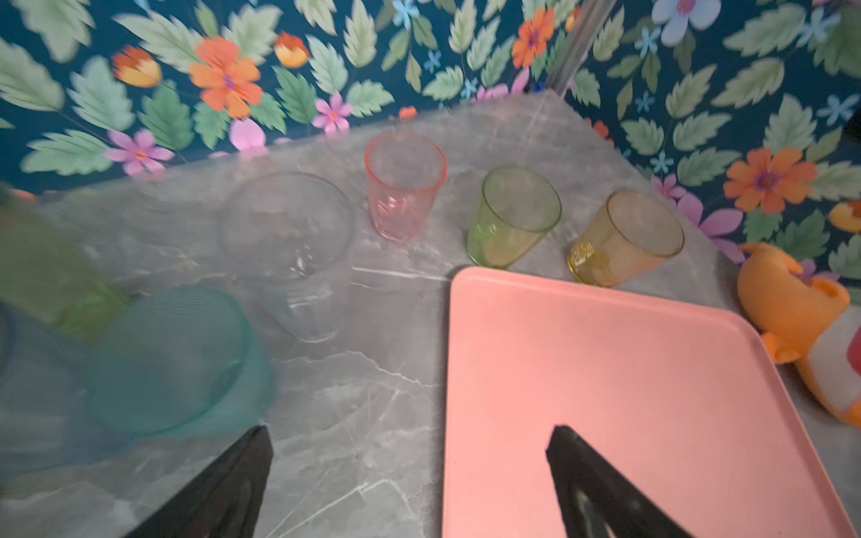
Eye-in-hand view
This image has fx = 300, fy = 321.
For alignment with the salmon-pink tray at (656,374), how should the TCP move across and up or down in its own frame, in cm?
Right 27.0 centimeters / down 15.4 centimeters
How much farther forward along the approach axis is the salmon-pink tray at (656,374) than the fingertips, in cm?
18.3 centimeters
